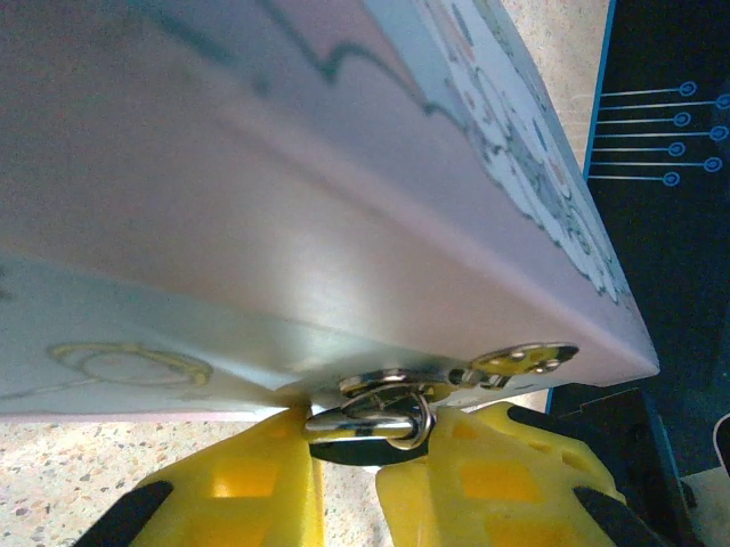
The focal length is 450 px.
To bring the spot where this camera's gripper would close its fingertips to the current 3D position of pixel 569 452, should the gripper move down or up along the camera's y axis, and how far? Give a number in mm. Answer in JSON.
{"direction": "down", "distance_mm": 19}

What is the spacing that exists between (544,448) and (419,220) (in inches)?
4.64

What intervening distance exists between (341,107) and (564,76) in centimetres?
49.2

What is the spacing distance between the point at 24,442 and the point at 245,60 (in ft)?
0.47

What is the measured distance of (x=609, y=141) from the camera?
1.964 feet

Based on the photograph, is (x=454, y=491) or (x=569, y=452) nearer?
(x=454, y=491)

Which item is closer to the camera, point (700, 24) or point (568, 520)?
point (568, 520)

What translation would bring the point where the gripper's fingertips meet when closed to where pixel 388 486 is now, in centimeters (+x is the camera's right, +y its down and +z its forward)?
(0.5, 2.4, 2.8)

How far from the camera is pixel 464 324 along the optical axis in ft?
0.20

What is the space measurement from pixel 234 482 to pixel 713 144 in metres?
0.67

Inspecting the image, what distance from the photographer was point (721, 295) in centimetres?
52.6

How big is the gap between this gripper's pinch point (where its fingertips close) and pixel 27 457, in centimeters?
10.4

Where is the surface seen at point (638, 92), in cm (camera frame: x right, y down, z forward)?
(36.0, -23.7, 57.8)

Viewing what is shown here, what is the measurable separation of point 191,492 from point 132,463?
110mm

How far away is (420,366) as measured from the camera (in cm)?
7.7

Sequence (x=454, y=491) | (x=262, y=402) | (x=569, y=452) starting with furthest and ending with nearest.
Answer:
1. (x=569, y=452)
2. (x=262, y=402)
3. (x=454, y=491)

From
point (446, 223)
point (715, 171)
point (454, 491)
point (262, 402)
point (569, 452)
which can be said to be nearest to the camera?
point (446, 223)

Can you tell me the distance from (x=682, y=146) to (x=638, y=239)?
0.408ft

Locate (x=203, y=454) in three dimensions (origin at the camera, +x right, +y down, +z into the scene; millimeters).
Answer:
(-26, 29, 71)

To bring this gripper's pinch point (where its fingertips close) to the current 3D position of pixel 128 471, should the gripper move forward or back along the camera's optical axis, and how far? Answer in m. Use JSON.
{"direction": "forward", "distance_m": 0.056}

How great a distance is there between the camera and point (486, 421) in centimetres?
13.0

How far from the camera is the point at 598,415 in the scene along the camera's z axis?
16.3 cm

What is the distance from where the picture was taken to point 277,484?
0.06 meters

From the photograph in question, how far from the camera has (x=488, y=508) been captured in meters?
0.06

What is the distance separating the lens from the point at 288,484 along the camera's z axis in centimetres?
6.3

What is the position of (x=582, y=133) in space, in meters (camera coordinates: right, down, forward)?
(0.261, -0.167, 0.529)

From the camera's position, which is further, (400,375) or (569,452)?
(569,452)
